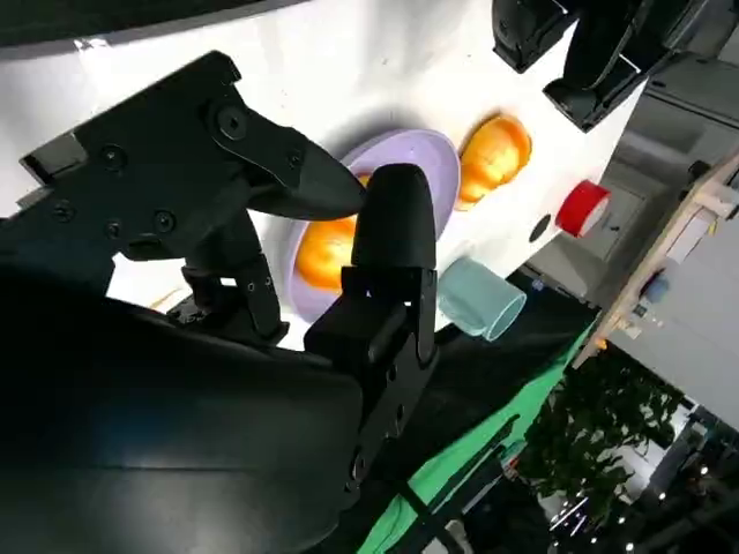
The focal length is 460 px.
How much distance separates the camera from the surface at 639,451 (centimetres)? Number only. 414.7
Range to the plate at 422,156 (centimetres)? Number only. 38.8
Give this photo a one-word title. Gripping
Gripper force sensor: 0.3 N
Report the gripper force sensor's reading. 0.3 N
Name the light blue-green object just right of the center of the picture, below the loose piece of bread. a mug
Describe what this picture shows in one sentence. A black robot gripper reaches over a purple plate holding a golden-brown bread-like item on a white table, with another similar item, a light teal mug and a red round object nearby.
